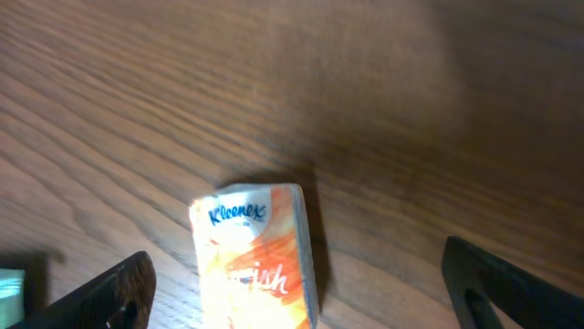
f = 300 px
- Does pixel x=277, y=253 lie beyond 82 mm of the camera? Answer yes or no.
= yes
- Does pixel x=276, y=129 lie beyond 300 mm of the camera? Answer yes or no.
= no
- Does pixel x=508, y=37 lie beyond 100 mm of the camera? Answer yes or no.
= yes
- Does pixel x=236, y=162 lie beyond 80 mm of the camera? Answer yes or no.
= yes
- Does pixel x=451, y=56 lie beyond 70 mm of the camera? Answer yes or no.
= yes
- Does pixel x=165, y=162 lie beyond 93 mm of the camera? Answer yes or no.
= yes
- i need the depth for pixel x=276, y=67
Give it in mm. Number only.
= 172
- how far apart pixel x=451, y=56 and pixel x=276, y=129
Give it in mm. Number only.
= 104
